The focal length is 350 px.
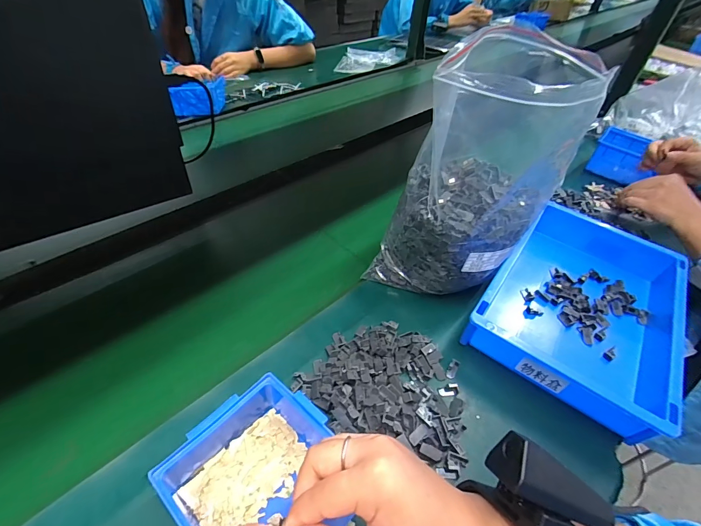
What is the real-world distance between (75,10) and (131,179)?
8.42 inches

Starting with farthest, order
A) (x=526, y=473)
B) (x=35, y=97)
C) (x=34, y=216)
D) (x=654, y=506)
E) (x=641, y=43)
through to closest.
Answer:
(x=654, y=506)
(x=641, y=43)
(x=34, y=216)
(x=35, y=97)
(x=526, y=473)

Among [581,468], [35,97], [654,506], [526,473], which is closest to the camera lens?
[526,473]

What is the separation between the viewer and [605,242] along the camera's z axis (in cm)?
55.6

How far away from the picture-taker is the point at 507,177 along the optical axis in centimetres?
46.7

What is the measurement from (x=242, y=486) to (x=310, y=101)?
0.991 meters

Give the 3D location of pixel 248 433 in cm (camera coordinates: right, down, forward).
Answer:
(-10.0, 16.8, 34.7)

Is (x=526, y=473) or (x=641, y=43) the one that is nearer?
(x=526, y=473)

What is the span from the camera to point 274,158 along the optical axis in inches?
40.15

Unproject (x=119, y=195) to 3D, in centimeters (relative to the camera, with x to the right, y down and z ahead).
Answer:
(-35.6, -10.5, 54.5)

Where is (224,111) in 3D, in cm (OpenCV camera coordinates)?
(-33.3, -39.8, 92.9)

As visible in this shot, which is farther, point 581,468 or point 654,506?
point 654,506

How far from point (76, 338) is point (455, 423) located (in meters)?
0.454

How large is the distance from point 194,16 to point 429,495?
4.600 ft

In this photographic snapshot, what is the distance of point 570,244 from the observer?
581 millimetres

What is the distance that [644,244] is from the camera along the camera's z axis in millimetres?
520

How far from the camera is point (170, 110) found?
50.4 cm

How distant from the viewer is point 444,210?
1.310 feet

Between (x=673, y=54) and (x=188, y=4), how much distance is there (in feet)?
6.375

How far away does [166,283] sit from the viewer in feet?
1.568

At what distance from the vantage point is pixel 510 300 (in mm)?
499

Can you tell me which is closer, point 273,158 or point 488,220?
point 488,220

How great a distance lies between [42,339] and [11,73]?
1.000 feet
